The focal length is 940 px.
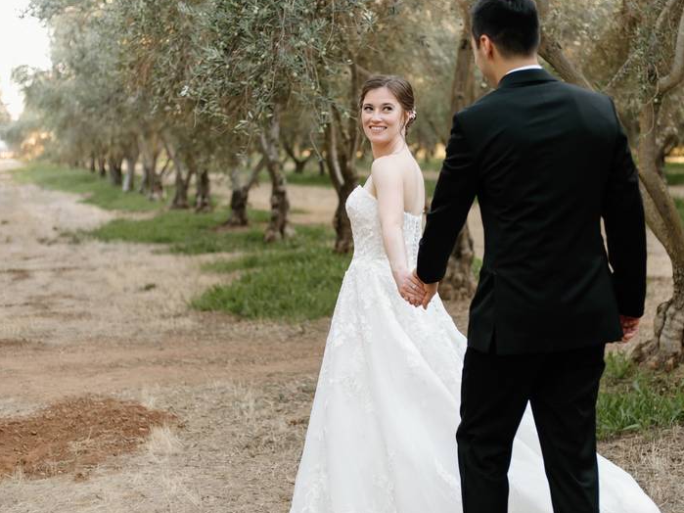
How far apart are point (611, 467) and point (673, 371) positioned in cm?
373

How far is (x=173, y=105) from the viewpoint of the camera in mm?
12950

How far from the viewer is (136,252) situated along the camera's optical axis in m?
22.7

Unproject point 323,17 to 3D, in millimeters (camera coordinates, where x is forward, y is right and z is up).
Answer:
(7548, -150, 1936)

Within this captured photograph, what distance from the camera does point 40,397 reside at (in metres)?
8.72

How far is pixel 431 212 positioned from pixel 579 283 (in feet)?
2.01

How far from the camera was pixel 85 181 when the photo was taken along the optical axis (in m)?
69.7

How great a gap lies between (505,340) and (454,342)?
53.7 inches

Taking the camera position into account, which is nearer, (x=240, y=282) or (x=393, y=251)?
(x=393, y=251)

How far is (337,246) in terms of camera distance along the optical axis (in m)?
19.4

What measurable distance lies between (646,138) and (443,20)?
33.5 ft

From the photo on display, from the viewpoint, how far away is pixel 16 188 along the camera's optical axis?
63007 mm

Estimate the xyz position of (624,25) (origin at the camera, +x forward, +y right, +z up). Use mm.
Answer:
(10265, 3159, 2575)

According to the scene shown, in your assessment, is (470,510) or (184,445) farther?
(184,445)

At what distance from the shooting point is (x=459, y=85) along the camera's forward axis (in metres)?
13.3

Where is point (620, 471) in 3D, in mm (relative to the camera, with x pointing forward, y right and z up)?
(4713, 1417, -1092)

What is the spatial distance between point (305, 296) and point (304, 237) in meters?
9.70

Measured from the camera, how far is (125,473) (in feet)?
21.1

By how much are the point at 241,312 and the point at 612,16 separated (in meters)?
6.51

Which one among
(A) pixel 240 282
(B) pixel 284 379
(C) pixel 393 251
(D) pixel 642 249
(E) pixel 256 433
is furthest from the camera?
(A) pixel 240 282

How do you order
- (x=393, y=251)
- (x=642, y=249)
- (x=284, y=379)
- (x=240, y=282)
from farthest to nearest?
(x=240, y=282)
(x=284, y=379)
(x=393, y=251)
(x=642, y=249)

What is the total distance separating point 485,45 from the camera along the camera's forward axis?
137 inches

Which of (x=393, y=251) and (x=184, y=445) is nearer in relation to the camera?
(x=393, y=251)
